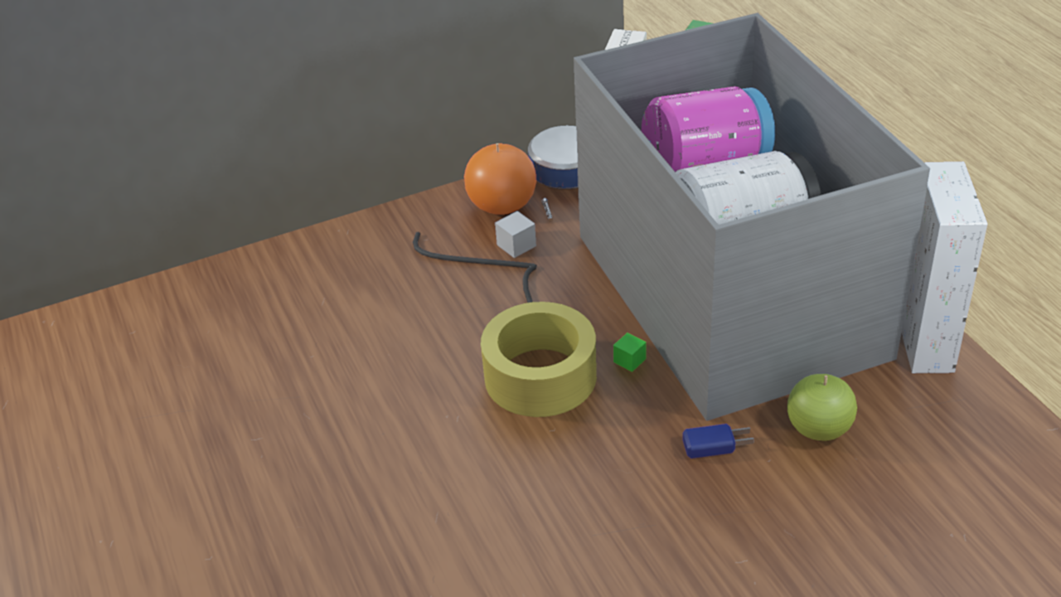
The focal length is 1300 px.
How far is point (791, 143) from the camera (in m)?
1.304
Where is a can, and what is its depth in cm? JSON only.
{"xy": [555, 157], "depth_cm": 145.5}
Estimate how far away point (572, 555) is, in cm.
107.6
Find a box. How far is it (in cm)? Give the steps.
Pixel: (943, 269)
Opposite edges: (930, 372), (960, 161)
Apparent size = √((960 − 930)² + (372 − 161)²) = 213 px
True size ≈ 19.7 cm
Distance = focal length × true size / apparent size = 1300 × 19.7 / 213 = 120.2 cm
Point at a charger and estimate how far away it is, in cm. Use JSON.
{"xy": [713, 440], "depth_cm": 114.4}
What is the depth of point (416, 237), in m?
1.406
